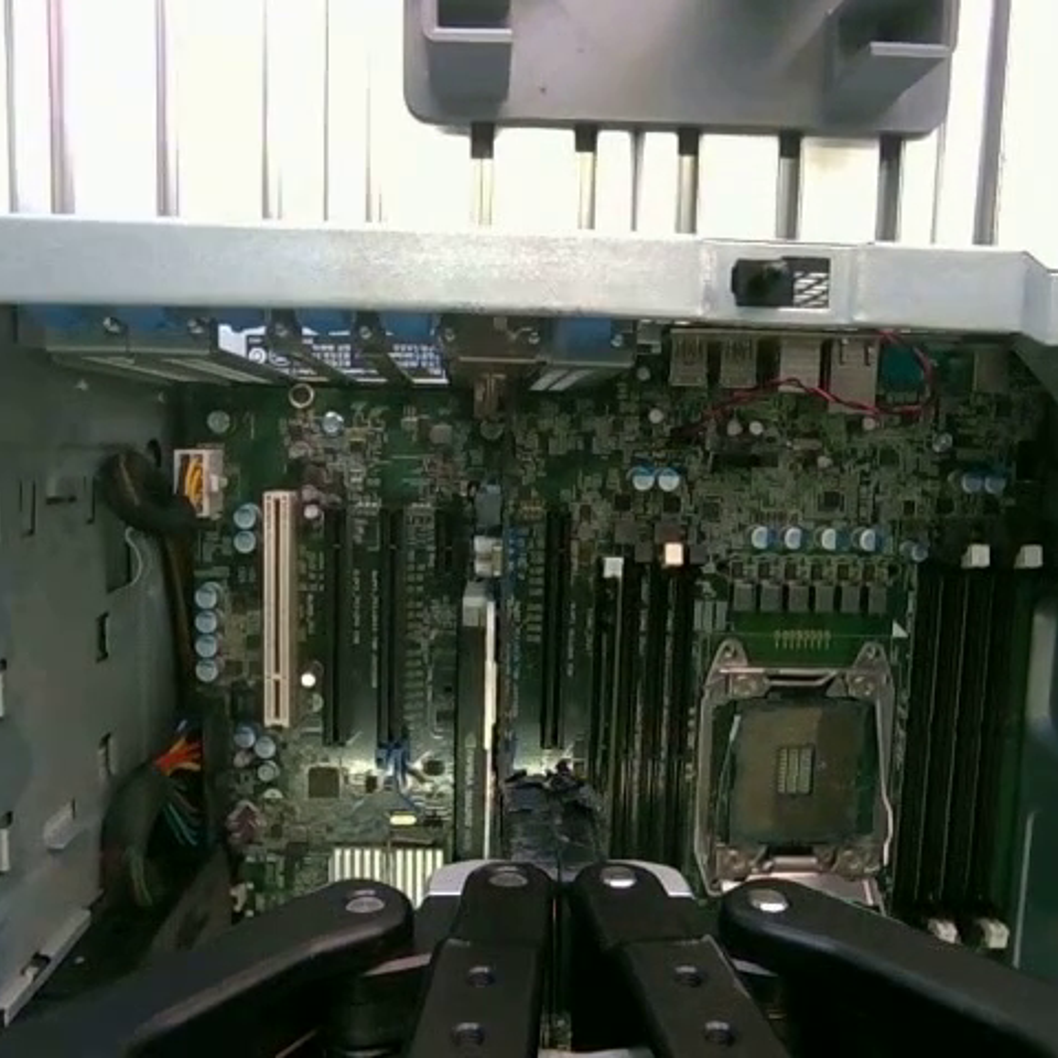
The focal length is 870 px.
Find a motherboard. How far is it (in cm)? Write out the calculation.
Location: (565, 629)
Opposite edges: (197, 626), (918, 613)
Apparent size = sqrt((918 - 197)^2 + (626 - 613)^2) = 721 px
Actual size: about 27.3 cm
Distance = focal length * actual size / apparent size = 870 * 27.3 / 721 = 32.9 cm
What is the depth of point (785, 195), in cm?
33.8
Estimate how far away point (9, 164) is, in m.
0.330
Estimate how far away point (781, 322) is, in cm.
17.6
